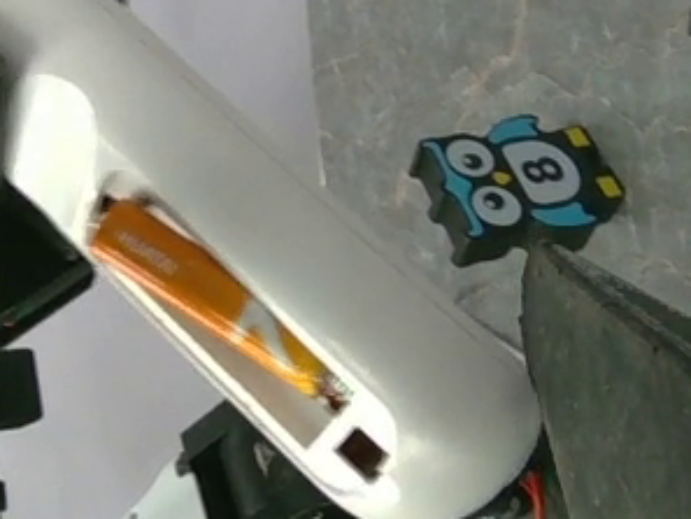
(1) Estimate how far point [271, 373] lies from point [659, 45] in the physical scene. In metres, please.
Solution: around 0.246 metres
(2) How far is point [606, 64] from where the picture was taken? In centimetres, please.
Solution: around 38.0 centimetres
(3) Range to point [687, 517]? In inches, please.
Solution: around 4.0 inches
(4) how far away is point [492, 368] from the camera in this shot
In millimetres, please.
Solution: around 146 millimetres
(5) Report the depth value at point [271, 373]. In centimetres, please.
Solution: around 15.6 centimetres
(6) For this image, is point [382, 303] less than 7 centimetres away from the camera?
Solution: nope
